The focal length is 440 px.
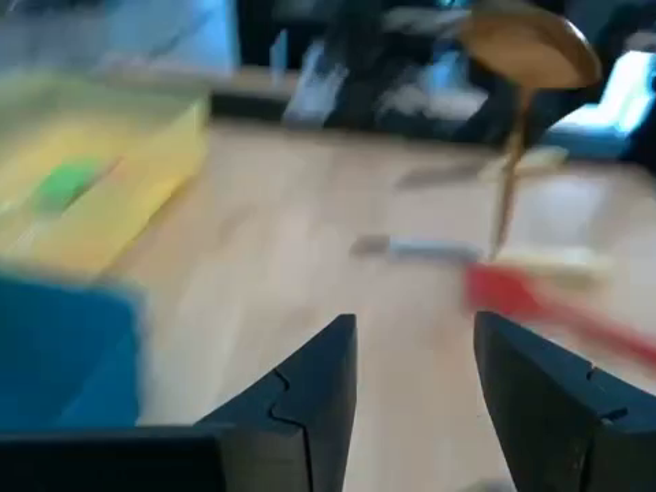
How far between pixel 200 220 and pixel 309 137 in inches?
7.47

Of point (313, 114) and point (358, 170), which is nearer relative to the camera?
point (358, 170)

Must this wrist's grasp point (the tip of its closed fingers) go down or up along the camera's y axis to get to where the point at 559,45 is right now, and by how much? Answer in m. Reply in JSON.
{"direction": "up", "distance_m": 0.102}

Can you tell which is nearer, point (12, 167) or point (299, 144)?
point (12, 167)

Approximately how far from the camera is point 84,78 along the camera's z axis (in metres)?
0.461

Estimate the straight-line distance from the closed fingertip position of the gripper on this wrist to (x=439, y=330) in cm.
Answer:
20.6

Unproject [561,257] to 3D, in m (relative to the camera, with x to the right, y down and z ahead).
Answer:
(0.204, 0.010, 0.369)

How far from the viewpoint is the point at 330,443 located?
73 millimetres

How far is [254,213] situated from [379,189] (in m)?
0.126

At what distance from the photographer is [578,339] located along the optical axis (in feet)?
0.979

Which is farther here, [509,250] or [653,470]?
[509,250]

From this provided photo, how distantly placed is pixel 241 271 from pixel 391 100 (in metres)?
0.309

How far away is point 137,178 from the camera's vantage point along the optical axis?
0.351m

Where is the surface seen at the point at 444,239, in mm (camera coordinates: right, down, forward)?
(103, -5, 383)

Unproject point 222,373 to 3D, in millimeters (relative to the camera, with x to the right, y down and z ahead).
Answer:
(-62, 76, 269)

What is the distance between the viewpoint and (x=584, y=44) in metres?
0.169

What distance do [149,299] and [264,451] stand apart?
0.962 feet

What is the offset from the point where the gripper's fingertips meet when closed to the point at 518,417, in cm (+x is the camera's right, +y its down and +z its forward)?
(1.4, 1.1, -3.0)

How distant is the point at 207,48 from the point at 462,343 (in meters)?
3.377

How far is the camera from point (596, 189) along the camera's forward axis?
0.466 metres

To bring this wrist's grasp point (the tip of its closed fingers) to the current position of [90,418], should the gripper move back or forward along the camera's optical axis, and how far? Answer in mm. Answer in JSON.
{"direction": "forward", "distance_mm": 92}

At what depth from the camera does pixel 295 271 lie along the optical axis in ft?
1.123

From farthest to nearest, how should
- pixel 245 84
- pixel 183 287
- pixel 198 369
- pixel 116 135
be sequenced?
pixel 245 84 > pixel 116 135 > pixel 183 287 > pixel 198 369

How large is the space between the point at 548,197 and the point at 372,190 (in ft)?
0.616

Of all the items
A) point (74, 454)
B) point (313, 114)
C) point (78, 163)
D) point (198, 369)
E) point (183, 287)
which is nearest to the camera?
point (74, 454)

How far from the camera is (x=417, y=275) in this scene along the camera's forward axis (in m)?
0.344

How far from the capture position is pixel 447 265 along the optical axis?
1.163 feet
